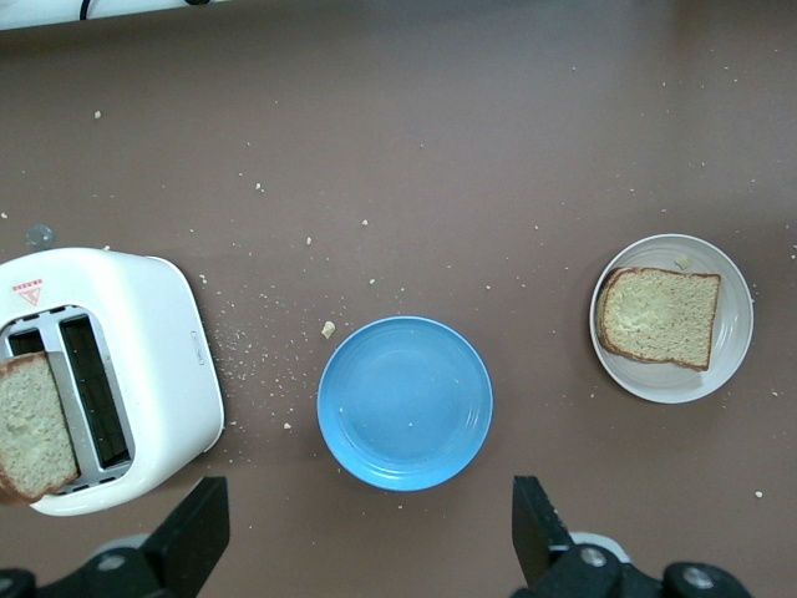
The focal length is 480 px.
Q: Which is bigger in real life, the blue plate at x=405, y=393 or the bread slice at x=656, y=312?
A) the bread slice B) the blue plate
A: B
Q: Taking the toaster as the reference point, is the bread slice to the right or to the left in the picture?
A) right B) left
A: A
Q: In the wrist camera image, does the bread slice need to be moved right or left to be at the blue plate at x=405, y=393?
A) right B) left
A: B
